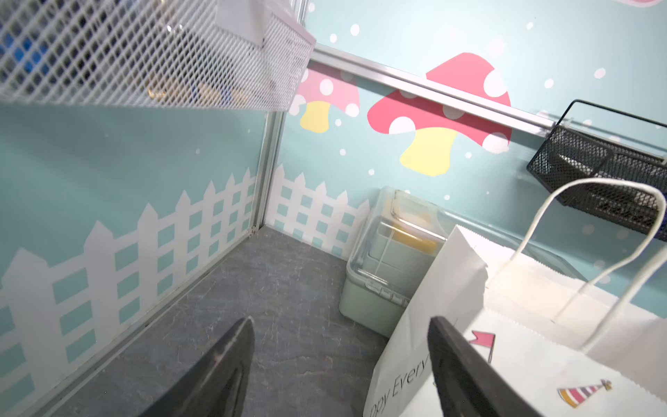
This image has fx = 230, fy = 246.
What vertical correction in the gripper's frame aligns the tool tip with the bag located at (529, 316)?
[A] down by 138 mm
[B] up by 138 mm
A
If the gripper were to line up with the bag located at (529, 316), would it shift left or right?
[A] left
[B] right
B
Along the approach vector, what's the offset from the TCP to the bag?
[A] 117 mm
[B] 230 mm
A
